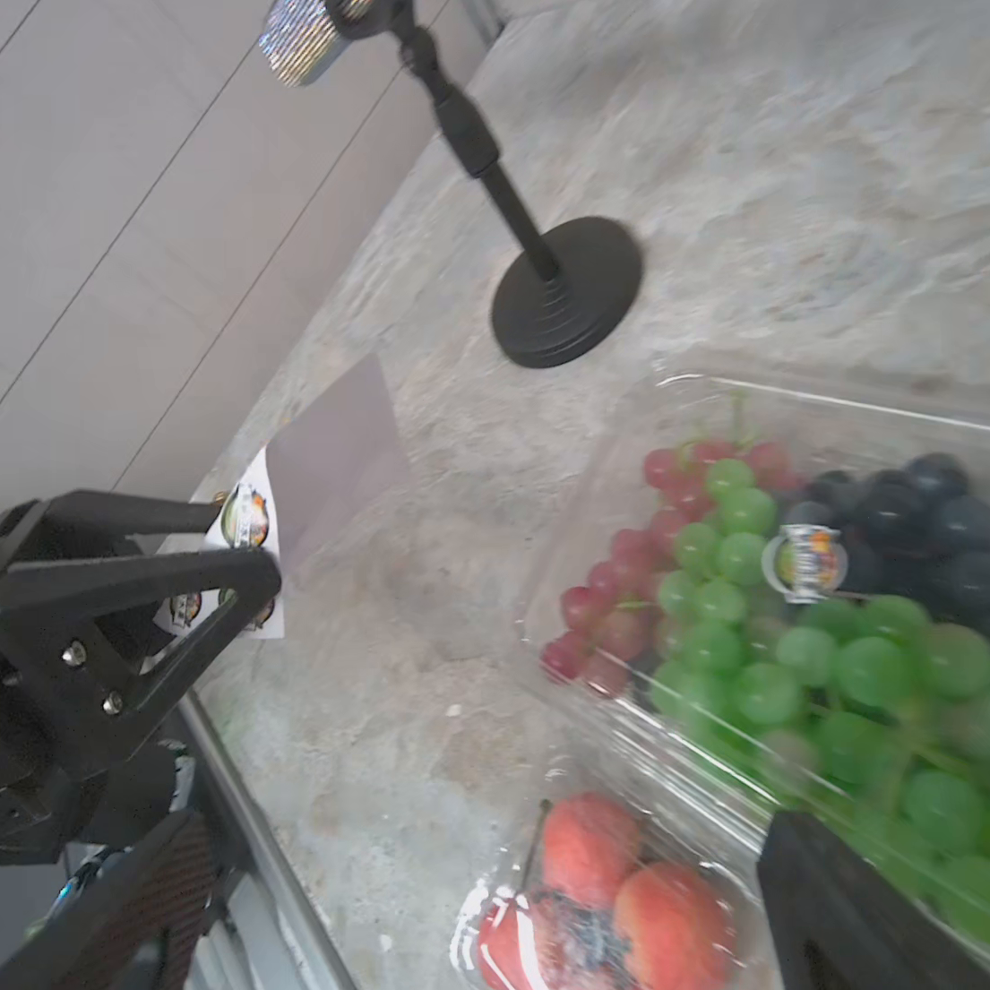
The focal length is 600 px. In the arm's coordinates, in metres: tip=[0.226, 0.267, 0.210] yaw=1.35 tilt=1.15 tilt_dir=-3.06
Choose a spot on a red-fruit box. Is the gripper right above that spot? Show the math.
Red-fruit box: pixel (614, 906)
Spot straight below the gripper: (768, 897)
Error right in the picture ≈ -0.050 m
Error up in the picture ≈ -0.003 m
Picture right, in the arm's axes = (cos(yaw), sin(yaw)) = (cos(1.35), sin(1.35)) = (0.219, 0.976)
Picture up, in the arm's axes = (-sin(yaw), cos(yaw)) = (-0.976, 0.219)
Move = error right × picture right + error up × picture up = -0.050 × (0.219, 0.976) + (-0.003) × (-0.976, 0.219) = (-0.008, -0.049) m
Target = tip + move = (0.226, 0.267) + (-0.008, -0.049) = (0.218, 0.218) m
Length of the move = √((-0.008)² + (-0.049)²) = 0.050 m
Lined up (within 0.02 m)? 0.050 ≥ 0.02, so no
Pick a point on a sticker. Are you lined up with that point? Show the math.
Sticker: pixel (805, 563)
Spot straight below the gripper: (768, 897)
Error right in the picture ≈ 0.050 m
Error up in the picture ≈ 0.080 m
Picture right, in the arm's axes = (cos(yaw), sin(yaw)) = (cos(1.35), sin(1.35)) = (0.219, 0.976)
Picture up, in the arm's axes = (-sin(yaw), cos(yaw)) = (-0.976, 0.219)
Move = error right × picture right + error up × picture up = 0.050 × (0.219, 0.976) + 0.080 × (-0.976, 0.219) = (-0.067, 0.066) m
Target = tip + move = (0.226, 0.267) + (-0.067, 0.066) = (0.159, 0.333) m
Length of the move = √((-0.067)² + 0.066²) = 0.094 m
Lined up (within 0.02 m)? 0.094 ≥ 0.02, so no
